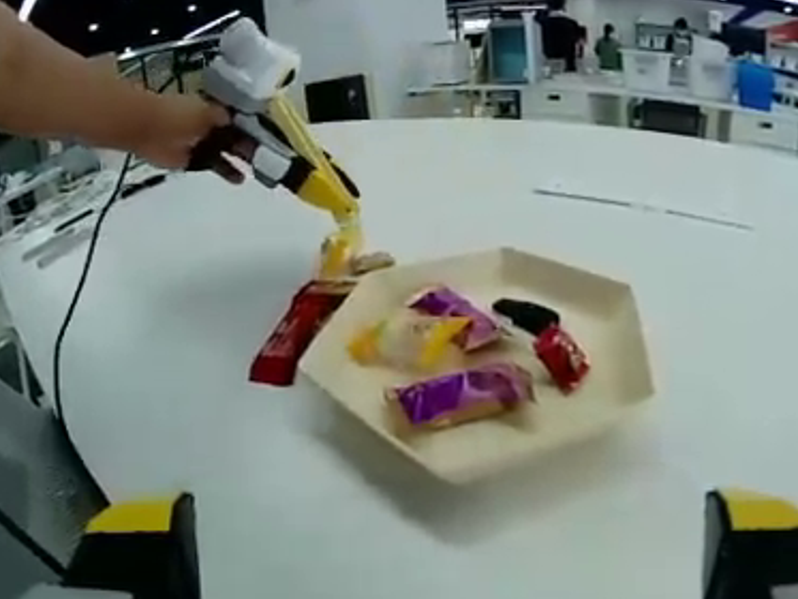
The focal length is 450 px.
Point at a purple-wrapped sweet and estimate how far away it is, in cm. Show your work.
Position in the image: (482, 392)
Opposite edges: (400, 412), (531, 379)
Size in pixels = sqrt((531 - 400)**2 + (412 - 379)**2) = 135 px
Physical size ~ 7.3 cm
Depth = focal length * physical size / size in pixels = 450 * 7.3 / 135 = 24.3 cm
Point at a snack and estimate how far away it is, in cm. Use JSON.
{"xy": [409, 343], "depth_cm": 28.0}
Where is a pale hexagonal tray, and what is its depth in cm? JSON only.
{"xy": [595, 306], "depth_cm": 31.6}
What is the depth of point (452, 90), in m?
2.587
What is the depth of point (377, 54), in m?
2.662
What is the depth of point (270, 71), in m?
0.334
